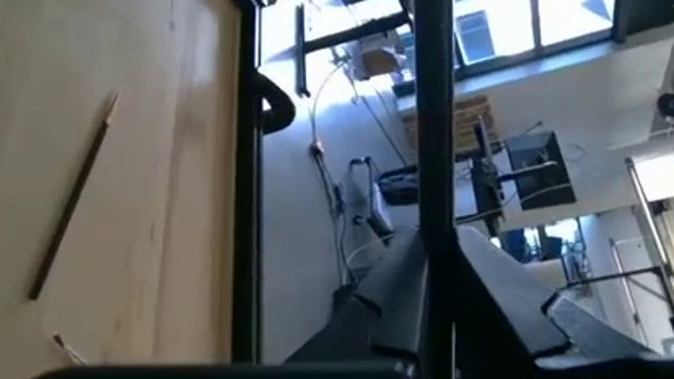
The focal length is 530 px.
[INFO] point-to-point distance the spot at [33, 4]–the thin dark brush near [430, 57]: 336 mm
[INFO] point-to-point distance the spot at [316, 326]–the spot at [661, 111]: 3998 mm
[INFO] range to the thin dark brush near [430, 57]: 95 mm
